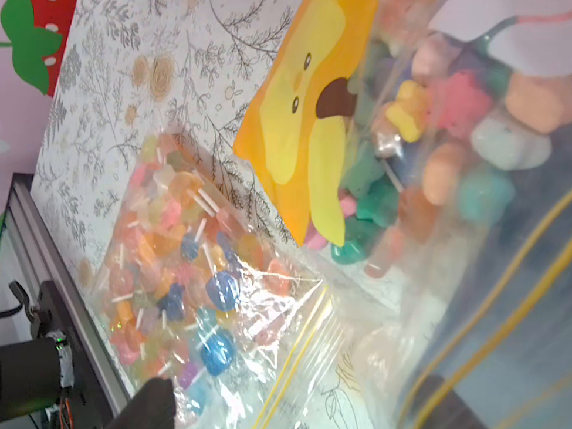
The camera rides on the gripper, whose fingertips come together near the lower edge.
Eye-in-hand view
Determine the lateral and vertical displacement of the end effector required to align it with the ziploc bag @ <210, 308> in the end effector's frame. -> 53 millimetres left; 93 millimetres down.
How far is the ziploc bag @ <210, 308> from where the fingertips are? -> 165 millimetres.
